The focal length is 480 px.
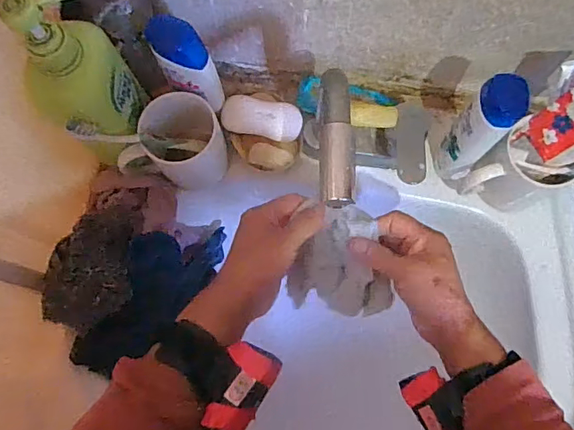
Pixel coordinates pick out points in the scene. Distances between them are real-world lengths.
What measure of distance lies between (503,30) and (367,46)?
0.445 feet

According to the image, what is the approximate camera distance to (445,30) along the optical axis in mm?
483

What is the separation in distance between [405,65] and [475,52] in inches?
2.96

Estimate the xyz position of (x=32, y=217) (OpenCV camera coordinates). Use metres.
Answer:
(-0.252, 0.002, 0.476)

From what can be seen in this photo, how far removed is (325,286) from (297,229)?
63 millimetres

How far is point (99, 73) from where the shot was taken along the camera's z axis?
1.450 ft

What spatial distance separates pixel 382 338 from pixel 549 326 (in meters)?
0.196

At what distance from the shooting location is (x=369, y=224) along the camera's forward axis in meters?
0.446

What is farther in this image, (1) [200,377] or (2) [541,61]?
(2) [541,61]

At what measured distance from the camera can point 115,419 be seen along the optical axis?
338 mm

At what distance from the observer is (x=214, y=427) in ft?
1.128

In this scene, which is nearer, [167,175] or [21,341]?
[21,341]

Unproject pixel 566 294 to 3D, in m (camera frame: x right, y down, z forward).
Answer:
(0.312, 0.089, 0.537)

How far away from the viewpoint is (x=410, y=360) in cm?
61.1

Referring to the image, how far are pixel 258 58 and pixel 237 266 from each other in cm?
29.1

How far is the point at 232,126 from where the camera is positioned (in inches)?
21.59

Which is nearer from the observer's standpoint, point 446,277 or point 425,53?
point 446,277

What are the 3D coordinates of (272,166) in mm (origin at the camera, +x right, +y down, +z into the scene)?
(-16, -56, 553)

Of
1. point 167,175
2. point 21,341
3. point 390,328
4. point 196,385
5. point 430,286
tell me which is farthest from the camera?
point 390,328

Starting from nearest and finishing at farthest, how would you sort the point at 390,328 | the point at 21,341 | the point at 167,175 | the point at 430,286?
the point at 430,286 → the point at 21,341 → the point at 167,175 → the point at 390,328

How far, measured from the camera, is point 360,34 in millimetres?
507

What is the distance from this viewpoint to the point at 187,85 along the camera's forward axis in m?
0.500

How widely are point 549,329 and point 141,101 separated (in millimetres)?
516
